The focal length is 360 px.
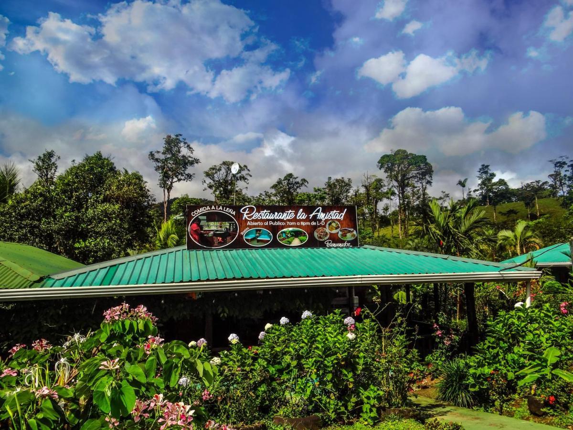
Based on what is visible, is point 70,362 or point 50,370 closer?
point 70,362

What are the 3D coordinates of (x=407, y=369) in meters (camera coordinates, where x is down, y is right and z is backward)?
(2.74, 2.15, -6.38)

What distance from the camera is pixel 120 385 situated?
1.94 metres

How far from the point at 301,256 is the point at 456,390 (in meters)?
4.91

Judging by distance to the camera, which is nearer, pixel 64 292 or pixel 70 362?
pixel 70 362

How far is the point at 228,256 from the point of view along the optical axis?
10.1 meters

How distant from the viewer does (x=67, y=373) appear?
229 cm

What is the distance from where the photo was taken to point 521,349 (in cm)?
645

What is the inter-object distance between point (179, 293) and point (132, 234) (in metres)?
16.5

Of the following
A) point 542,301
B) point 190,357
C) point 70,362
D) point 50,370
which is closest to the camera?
point 190,357

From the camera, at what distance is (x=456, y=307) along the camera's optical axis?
14.6 m

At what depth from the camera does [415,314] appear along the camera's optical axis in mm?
13891

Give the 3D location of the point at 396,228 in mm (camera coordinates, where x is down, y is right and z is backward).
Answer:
(2340, 18840, -61594)

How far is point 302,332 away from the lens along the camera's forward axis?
6160mm

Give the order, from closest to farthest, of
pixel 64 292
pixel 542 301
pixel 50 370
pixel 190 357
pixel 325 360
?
pixel 190 357 < pixel 50 370 < pixel 325 360 < pixel 64 292 < pixel 542 301

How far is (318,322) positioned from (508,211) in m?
84.6

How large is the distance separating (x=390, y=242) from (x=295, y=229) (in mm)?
26082

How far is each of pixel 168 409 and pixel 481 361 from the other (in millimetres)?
7138

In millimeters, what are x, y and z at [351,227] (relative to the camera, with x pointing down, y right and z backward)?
(408, 2186, -12016)

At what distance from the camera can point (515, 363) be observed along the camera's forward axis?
21.4 ft

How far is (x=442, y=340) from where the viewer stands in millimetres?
9664

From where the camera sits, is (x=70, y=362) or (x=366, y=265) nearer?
(x=70, y=362)

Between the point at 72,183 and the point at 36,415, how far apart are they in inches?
868
